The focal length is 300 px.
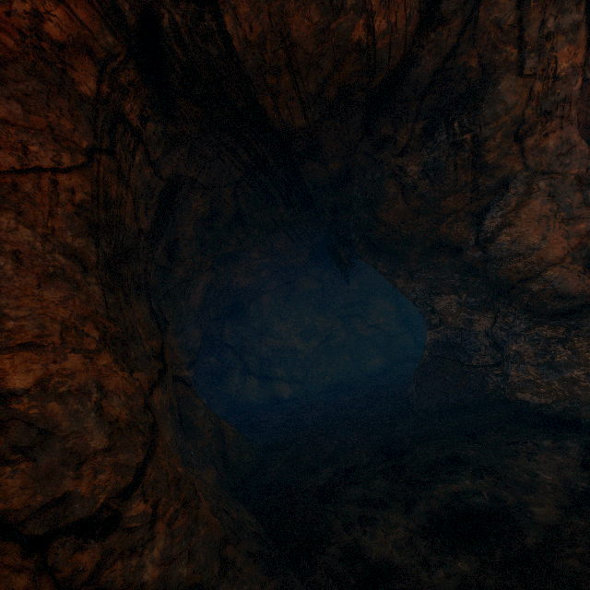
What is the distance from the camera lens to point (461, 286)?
5543mm

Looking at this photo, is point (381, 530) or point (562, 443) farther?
point (562, 443)

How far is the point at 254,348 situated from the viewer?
1077 cm

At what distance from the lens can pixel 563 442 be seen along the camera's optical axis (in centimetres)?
327

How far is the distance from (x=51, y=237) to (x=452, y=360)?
638 cm

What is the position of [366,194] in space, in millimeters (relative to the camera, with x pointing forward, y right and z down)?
(5527, 1339, -1874)

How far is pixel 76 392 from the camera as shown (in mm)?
1976

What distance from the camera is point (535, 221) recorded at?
3.80m

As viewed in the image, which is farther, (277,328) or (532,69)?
(277,328)

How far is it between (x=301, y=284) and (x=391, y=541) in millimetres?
8879

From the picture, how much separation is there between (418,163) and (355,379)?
306 inches

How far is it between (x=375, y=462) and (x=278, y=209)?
209 inches

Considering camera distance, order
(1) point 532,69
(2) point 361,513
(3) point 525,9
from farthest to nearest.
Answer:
(1) point 532,69 > (3) point 525,9 > (2) point 361,513

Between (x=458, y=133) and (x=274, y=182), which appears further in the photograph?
(x=274, y=182)

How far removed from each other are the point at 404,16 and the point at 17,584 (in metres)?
5.14

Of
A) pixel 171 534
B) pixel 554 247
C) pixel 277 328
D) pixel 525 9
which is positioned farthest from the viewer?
pixel 277 328

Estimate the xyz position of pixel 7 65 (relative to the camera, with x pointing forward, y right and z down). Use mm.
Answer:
(2033, -1979, -1579)

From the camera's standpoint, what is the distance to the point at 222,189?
5520mm

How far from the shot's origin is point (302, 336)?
1152 centimetres

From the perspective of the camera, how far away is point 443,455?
133 inches

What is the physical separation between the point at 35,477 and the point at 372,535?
2.51m

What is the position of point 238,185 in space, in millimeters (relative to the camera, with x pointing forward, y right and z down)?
(5613, -1079, -2079)

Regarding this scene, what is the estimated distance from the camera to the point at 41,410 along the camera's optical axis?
1.83 m
